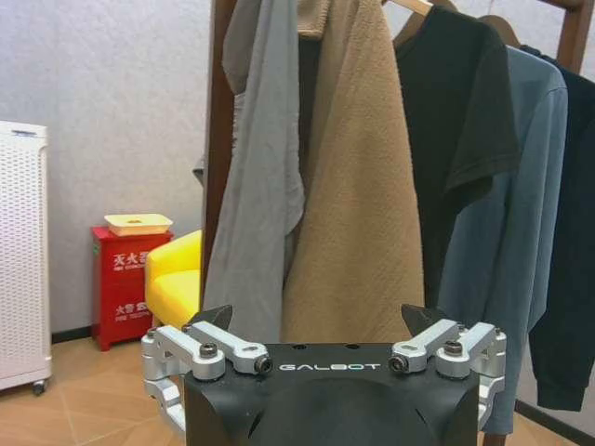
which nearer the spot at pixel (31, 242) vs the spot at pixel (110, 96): The spot at pixel (31, 242).
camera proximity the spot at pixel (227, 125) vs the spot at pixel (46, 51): The spot at pixel (227, 125).
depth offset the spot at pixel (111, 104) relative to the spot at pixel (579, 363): 111 cm.
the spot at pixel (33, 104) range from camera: 159 cm.
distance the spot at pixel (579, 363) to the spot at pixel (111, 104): 201 cm.
